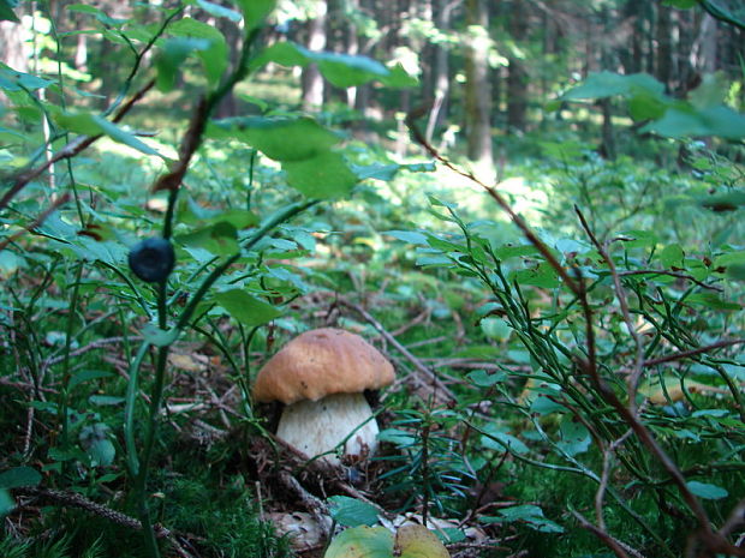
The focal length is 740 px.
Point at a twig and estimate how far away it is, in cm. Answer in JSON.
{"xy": [498, 201], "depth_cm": 19.7}
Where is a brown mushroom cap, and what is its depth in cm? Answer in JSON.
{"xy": [322, 367], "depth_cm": 38.9}
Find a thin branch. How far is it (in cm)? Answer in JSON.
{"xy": [401, 349], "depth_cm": 50.2}
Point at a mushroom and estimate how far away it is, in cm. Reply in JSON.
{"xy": [325, 391], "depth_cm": 38.8}
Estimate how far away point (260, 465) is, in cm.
36.0
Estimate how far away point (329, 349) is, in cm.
39.3
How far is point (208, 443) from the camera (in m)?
0.37
